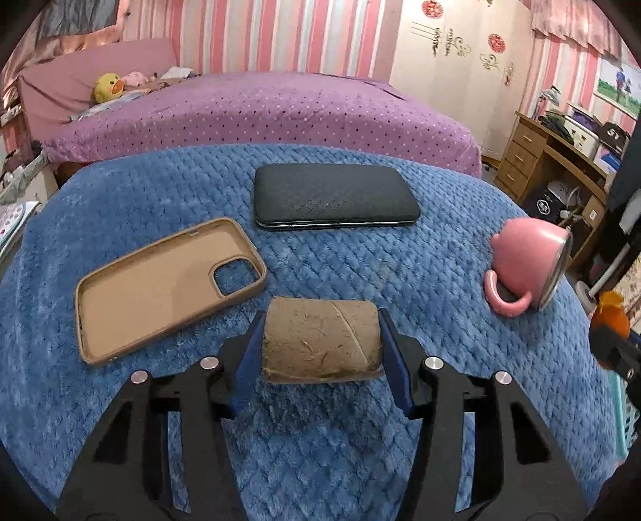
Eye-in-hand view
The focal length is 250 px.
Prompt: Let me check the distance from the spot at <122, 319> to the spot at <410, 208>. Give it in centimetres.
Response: 25.3 cm.

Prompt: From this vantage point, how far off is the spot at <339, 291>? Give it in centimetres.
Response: 16.6 cm.

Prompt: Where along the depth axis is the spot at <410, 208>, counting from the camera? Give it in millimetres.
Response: 221 mm.

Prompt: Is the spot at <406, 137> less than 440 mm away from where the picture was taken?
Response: Nope.

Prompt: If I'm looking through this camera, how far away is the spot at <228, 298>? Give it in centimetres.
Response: 14.4 cm.

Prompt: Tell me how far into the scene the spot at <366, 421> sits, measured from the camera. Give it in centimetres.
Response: 10.7 cm.

